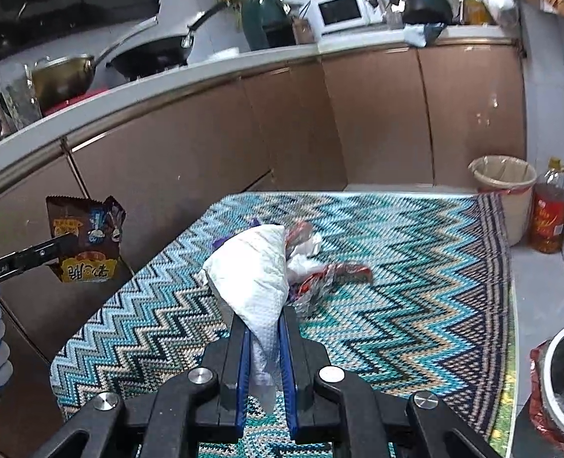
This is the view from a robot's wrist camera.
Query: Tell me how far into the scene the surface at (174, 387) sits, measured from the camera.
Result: 69 mm
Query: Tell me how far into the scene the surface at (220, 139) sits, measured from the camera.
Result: 801 mm
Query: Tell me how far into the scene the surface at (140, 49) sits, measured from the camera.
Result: 809 mm
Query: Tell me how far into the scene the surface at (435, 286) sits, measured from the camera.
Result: 331 mm
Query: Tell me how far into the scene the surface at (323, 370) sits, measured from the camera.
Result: 78 mm
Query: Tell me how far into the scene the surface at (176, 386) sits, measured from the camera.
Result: 70 mm
